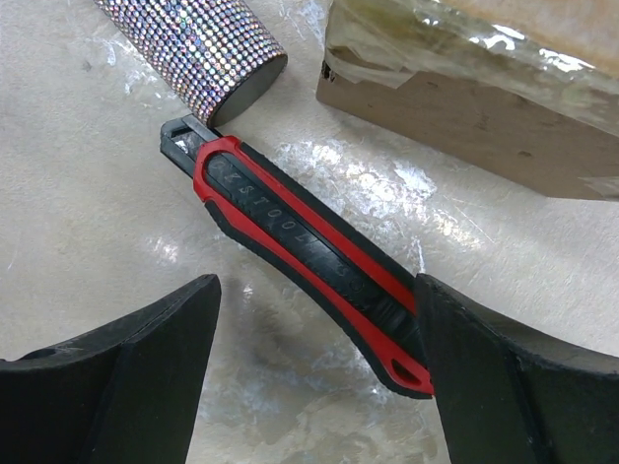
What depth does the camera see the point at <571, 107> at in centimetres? 7.3 centimeters
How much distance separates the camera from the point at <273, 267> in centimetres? 16.6 centimeters
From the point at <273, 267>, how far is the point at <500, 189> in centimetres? 10.3 centimeters
